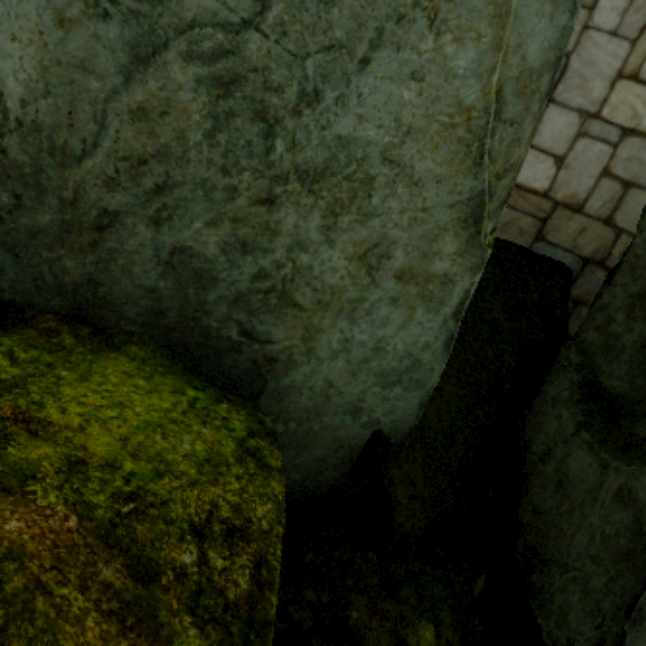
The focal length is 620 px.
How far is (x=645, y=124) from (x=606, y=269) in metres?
1.18

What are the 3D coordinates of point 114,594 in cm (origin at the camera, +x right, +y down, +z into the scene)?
(-66, 85, 191)

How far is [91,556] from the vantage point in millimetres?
1929

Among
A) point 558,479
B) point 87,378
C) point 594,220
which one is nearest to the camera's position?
point 87,378

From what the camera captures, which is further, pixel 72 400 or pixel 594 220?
pixel 594 220

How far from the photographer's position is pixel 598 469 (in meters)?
3.72

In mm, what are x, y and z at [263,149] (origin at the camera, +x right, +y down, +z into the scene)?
(-249, -709, 2519)

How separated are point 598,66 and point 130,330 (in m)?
4.34

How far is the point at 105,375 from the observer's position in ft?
8.39

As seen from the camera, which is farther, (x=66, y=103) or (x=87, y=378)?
(x=87, y=378)

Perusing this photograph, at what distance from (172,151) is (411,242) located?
1147 mm

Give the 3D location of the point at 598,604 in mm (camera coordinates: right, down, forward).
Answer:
(1522, 1563, 3476)

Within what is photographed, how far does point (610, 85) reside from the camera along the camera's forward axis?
5.04 metres

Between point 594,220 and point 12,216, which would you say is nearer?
point 12,216

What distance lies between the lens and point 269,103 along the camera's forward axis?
243 cm

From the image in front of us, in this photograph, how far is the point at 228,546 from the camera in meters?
2.28

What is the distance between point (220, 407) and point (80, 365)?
2.04 feet

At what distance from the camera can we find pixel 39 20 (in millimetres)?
2179

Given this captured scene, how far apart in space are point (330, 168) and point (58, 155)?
3.59 ft

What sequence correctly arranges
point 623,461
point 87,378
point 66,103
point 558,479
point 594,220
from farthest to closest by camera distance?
point 594,220, point 558,479, point 623,461, point 87,378, point 66,103

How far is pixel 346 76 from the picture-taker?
245cm

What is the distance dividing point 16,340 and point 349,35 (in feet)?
5.95

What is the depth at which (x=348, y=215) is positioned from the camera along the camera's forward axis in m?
2.73
